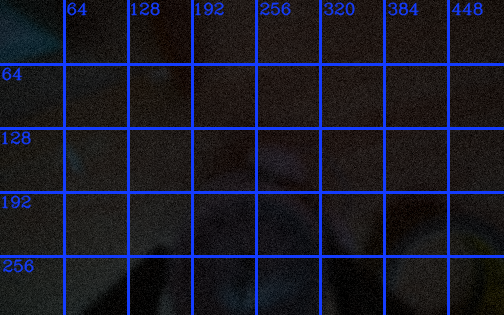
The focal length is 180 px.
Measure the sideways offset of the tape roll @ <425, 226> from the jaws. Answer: Just about 119mm right.
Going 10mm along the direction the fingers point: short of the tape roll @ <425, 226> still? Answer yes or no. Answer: Yes
